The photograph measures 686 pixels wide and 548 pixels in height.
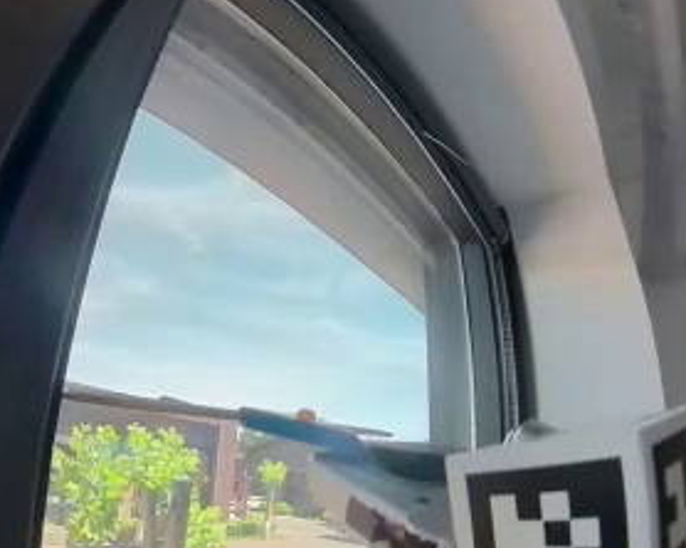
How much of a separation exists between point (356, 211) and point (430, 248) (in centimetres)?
27.6

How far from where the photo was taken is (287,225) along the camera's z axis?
1.980 ft

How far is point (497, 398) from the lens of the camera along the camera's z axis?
72.3 cm

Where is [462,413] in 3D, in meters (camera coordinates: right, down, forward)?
(0.258, 0.272, 0.742)

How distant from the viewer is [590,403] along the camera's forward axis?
0.674 meters

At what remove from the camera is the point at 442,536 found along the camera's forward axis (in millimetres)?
119

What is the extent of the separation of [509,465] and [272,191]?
0.548m

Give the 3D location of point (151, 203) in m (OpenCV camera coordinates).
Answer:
(-0.226, -0.098, 0.432)

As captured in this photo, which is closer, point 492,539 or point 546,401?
point 492,539

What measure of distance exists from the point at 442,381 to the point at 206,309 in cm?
55.6

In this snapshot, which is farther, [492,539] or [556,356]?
[556,356]

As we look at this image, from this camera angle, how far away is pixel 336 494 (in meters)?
0.178

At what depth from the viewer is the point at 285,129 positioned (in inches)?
24.83

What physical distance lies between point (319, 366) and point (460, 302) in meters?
0.426

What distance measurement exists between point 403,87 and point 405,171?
0.202 metres

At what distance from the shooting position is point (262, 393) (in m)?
0.476

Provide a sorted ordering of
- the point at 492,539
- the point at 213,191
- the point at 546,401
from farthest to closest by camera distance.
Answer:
the point at 546,401 → the point at 213,191 → the point at 492,539

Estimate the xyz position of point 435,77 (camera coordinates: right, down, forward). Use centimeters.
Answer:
(16.5, -34.1, 67.0)

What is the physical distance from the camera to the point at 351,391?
61.6 centimetres

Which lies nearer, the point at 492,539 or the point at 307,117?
the point at 492,539

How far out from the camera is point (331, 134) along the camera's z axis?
675 millimetres

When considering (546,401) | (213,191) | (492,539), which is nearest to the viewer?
(492,539)

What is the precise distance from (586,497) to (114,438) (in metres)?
0.389
